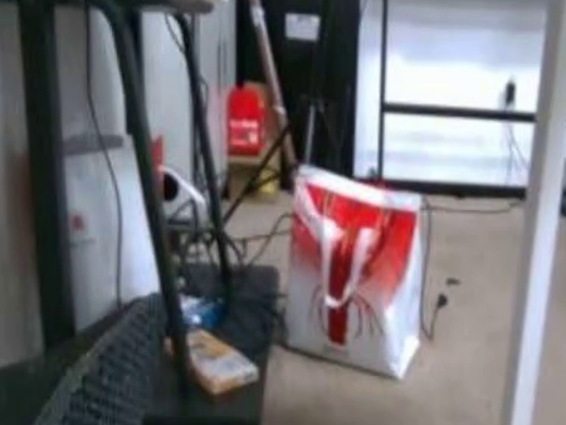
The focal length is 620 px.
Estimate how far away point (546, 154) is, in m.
0.791
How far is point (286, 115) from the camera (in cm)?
280.1
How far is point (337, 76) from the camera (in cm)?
282.6
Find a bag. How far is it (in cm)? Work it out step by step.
Location: (356, 233)
Opposite edges: (289, 267), (421, 278)
Size in the image = sqrt((421 - 289)^2 + (278 - 267)^2) = 132 px
True size ≈ 29.8 cm
Distance = focal length * true size / size in the image = 620 * 29.8 / 132 = 140.0 cm
